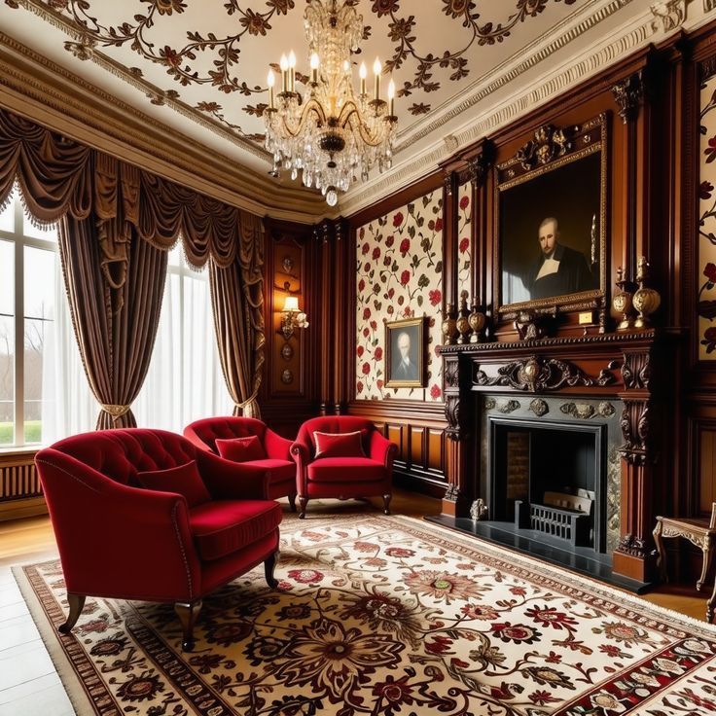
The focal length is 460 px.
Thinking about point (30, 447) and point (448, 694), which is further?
point (30, 447)

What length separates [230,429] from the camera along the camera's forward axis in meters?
4.57

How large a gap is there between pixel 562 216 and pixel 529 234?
304 millimetres

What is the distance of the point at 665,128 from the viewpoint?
3.00 m

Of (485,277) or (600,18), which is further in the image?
(485,277)

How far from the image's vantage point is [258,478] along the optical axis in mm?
2873

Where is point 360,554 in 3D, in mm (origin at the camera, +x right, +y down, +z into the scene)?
(17, 1370, 3203)

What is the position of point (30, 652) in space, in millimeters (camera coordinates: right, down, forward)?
(-1451, 1304, 2041)

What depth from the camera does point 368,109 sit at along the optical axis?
2930 millimetres

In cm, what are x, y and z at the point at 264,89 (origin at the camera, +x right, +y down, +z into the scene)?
(-81, -231, 397)

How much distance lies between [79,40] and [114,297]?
1.98m

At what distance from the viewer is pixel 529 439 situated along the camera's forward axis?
157 inches

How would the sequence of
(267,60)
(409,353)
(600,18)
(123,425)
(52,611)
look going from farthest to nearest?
(409,353) > (123,425) > (267,60) > (600,18) > (52,611)

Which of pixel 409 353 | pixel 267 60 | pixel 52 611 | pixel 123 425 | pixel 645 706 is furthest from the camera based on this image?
pixel 409 353

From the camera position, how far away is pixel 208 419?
448 cm

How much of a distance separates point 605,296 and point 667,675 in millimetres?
2244

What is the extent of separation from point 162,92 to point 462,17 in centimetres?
254

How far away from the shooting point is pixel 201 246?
5070mm

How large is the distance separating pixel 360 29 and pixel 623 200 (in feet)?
6.73

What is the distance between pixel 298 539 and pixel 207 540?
1.51 m

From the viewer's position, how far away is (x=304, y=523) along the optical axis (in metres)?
3.98

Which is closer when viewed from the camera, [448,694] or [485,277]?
[448,694]

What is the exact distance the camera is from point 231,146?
4863 mm
